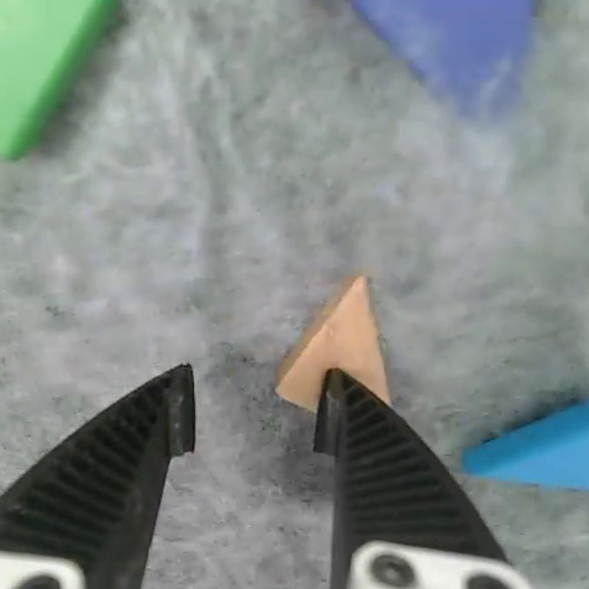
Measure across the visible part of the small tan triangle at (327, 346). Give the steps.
Actual size ≈ 1.9 cm
Opposite edges: (289, 353), (378, 338)
Size in the image = √((378 - 289)² + (353 - 338)²) = 90 px
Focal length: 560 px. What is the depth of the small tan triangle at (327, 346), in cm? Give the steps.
Depth = focal length × actual size / size in the image = 560 × 1.9 / 90 = 11.8 cm
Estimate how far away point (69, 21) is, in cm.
9.4
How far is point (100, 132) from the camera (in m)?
0.104
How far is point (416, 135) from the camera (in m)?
0.102
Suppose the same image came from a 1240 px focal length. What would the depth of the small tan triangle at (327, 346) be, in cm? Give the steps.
Depth = focal length × actual size / size in the image = 1240 × 1.9 / 90 = 26.2 cm
